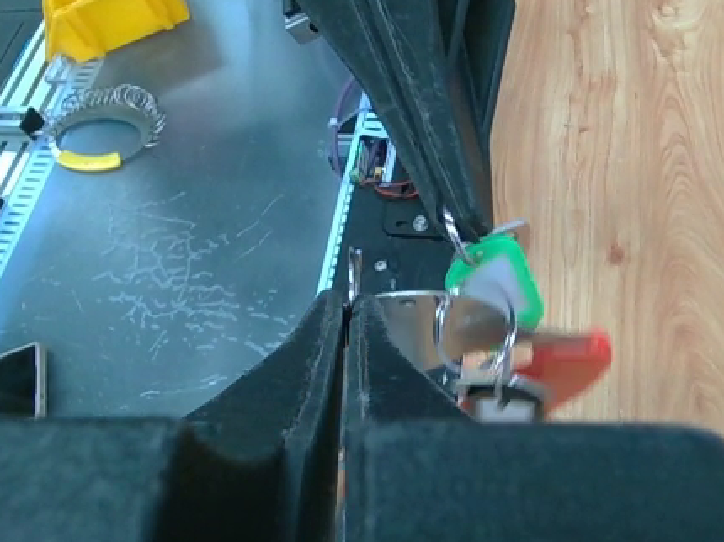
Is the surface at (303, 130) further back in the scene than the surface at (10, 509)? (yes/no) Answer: Yes.
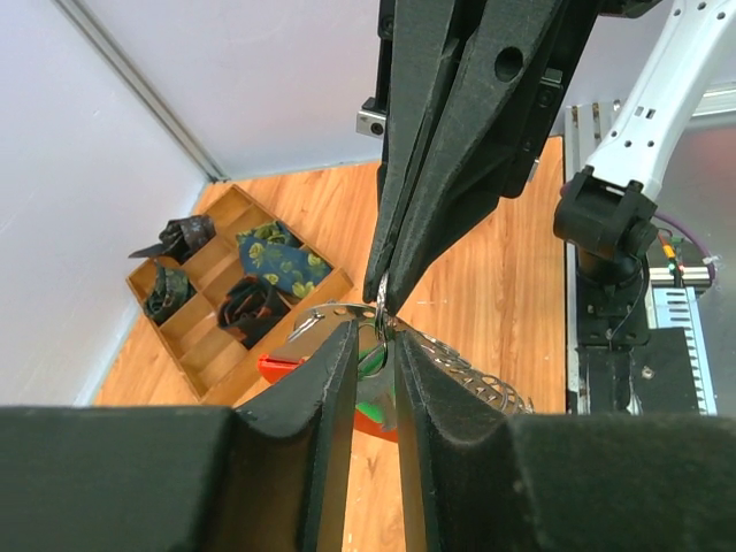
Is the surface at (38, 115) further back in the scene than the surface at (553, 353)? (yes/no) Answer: Yes.
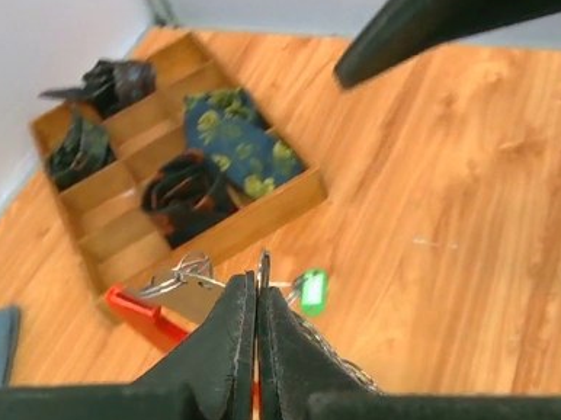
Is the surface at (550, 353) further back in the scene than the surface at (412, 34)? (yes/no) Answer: Yes.
